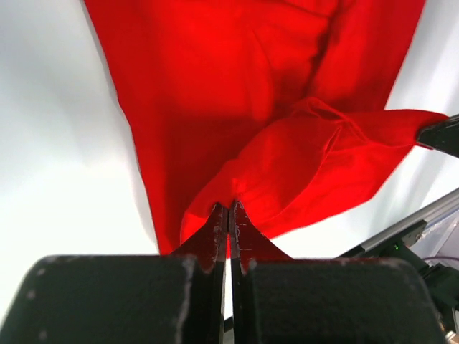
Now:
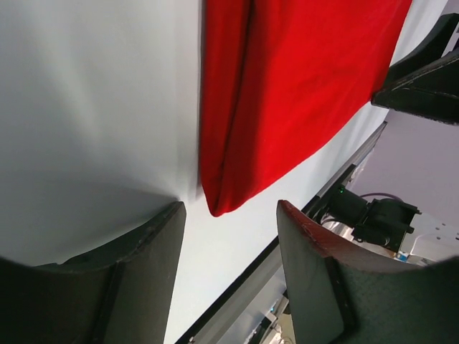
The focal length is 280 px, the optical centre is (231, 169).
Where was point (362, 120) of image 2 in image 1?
[414, 179]
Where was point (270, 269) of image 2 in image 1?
hidden
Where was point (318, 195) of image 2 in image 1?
[362, 246]
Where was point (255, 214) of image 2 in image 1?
hidden
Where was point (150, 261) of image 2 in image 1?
on the gripper
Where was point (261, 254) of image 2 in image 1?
hidden
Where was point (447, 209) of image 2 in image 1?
out of view
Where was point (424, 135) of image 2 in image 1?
out of view
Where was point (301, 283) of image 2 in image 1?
on the gripper
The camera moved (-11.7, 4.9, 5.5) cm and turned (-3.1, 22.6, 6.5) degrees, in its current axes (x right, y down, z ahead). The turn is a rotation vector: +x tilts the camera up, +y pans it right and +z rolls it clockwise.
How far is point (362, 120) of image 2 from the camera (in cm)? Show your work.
In image 1: (414, 179)
Lens distortion: small
With the camera's turn undone = (414, 179) rotated by (3.1, -22.6, -6.5) degrees = (283, 151)
Shift in x = 283 - 362 = -79 px
Pixels from centre = 283 - 231 = 52 px
Depth = (focal length · move right - pixels from centre · move ahead) / shift = (280 · (-11.7) - 52 · 5.5) / (-79) = (-3276 - 286) / (-79) = -3562 / (-79) = 45.1 cm
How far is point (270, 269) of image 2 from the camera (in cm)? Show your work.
In image 1: hidden, so can't triangulate
Depth ≈ 45.2 cm
